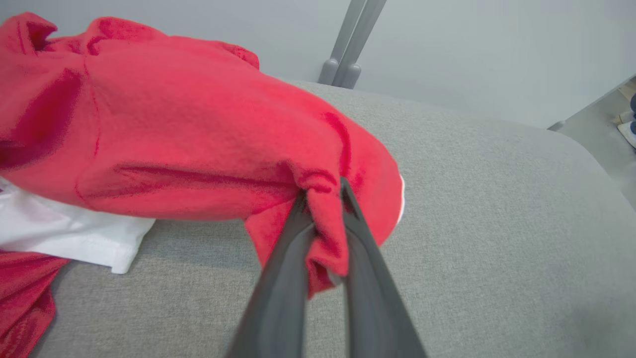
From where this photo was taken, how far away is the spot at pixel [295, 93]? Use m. ~0.117 meters
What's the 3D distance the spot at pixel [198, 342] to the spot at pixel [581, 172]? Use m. ~0.700 meters
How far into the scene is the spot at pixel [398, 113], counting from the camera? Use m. ~0.381 meters
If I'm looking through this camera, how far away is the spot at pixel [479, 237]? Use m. ~0.284 meters
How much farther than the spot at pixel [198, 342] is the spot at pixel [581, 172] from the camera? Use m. ~0.302 meters
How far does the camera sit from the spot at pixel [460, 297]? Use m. ~0.239 meters
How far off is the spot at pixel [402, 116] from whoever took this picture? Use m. ~0.381 meters
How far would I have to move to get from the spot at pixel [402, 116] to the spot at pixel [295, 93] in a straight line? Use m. ~0.304 meters
